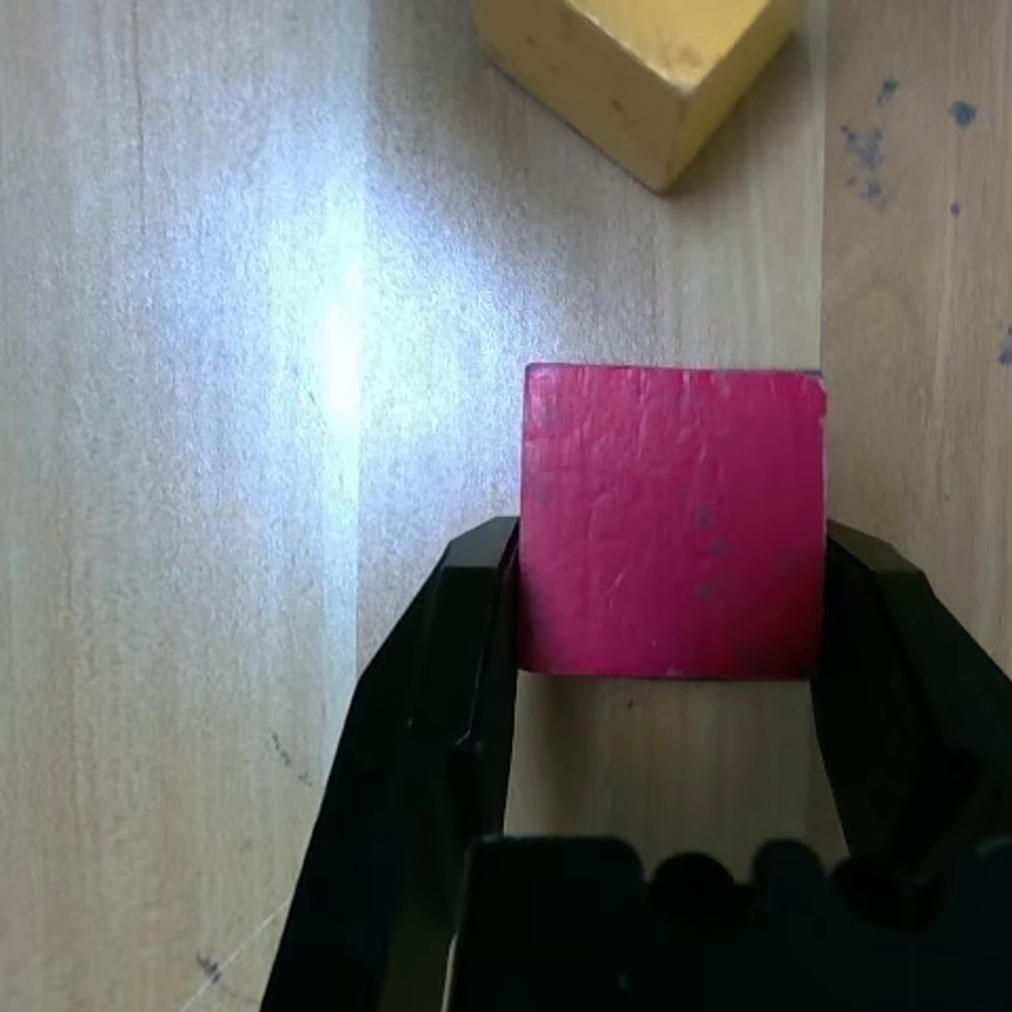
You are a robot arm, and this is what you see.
The physical width of the red block comes out to 4.1 centimeters.
